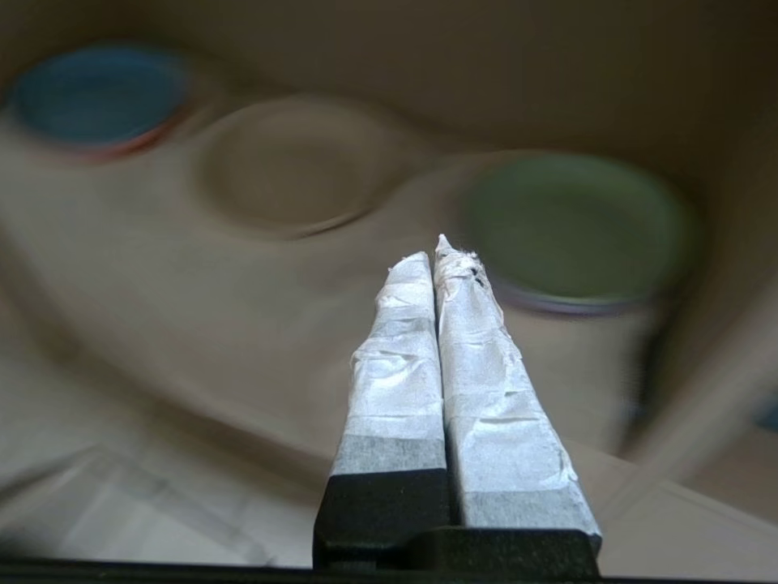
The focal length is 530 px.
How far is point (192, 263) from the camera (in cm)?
53.3
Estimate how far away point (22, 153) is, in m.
0.587
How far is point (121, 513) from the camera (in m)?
0.549
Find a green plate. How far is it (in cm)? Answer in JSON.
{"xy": [578, 232], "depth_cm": 45.1}
